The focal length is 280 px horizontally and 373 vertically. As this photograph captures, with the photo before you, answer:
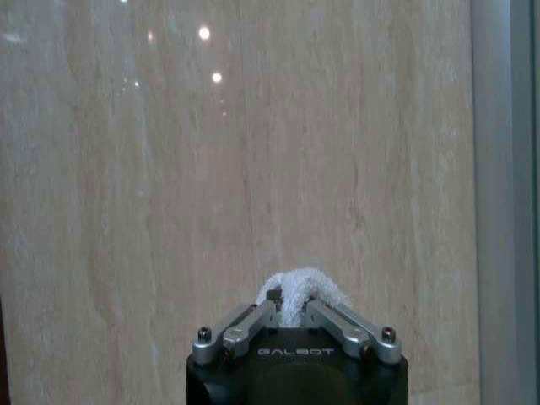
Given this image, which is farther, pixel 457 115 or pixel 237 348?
pixel 457 115

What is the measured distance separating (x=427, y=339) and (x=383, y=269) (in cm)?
6.7

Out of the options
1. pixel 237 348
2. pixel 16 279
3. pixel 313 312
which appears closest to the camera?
pixel 237 348

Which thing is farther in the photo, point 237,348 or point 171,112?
point 171,112

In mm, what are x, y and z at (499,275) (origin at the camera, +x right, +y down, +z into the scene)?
(213, 48, 259)

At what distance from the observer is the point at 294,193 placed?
9.54 inches

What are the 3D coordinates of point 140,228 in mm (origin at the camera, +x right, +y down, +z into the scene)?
(-112, 13, 230)

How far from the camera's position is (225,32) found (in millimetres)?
234

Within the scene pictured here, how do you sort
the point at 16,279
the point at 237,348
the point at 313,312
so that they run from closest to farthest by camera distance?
the point at 237,348 → the point at 313,312 → the point at 16,279

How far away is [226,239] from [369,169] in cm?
13.6

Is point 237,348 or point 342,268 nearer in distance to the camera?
point 237,348

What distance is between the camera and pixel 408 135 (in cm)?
25.1

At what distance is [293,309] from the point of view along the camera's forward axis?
18.3 cm

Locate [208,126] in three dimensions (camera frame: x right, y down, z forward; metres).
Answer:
(-0.055, -0.052, 0.234)

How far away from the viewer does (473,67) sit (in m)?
0.26

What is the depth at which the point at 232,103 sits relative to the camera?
0.24m

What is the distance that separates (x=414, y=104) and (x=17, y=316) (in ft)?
1.20

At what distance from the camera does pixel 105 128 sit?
0.742ft

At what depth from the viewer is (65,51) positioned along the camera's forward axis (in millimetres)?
222

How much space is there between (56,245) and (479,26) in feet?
1.32

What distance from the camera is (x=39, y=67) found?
0.724 feet

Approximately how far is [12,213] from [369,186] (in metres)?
0.30

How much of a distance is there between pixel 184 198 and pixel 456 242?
9.89 inches
